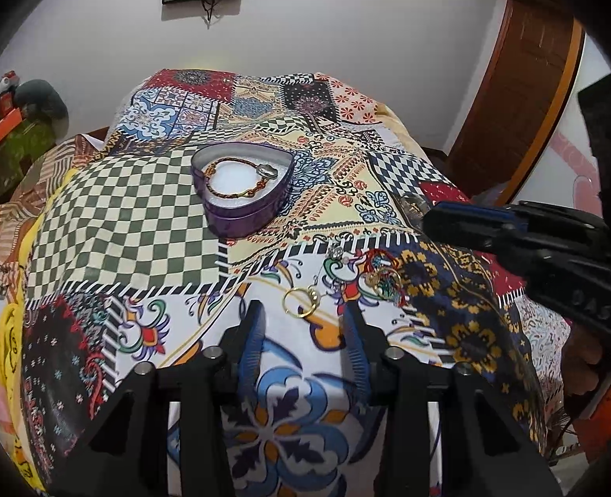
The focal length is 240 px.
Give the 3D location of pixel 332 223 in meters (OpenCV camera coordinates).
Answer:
(0.021, -0.020, 0.184)

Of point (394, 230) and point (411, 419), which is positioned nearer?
point (411, 419)

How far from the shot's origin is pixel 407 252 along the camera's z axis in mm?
178

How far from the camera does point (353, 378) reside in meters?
0.106

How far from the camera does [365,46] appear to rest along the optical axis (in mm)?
1060

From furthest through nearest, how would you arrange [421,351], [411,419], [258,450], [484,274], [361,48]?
[361,48] → [484,274] → [421,351] → [258,450] → [411,419]

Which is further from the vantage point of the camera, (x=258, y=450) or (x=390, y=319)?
(x=390, y=319)

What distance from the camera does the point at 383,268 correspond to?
0.166 metres

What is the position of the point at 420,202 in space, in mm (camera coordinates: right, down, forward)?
(145, -58, 276)

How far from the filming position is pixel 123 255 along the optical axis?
0.159m

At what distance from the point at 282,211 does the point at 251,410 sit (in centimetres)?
16.8

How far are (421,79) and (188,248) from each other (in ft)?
6.288

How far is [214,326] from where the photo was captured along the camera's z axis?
5.35 inches

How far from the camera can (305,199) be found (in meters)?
0.211

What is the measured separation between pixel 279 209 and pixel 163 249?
0.354 feet

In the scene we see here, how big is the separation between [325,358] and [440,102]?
2.159 meters

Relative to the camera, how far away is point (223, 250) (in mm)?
189

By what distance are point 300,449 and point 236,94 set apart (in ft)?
2.288

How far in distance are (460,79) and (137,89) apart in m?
2.160

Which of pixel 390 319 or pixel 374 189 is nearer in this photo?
pixel 390 319

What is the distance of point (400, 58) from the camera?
1149 millimetres

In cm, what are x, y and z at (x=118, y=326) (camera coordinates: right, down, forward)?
(-12.5, 5.2, 11.9)

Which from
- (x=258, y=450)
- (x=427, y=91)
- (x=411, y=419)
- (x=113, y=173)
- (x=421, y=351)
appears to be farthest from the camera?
(x=427, y=91)
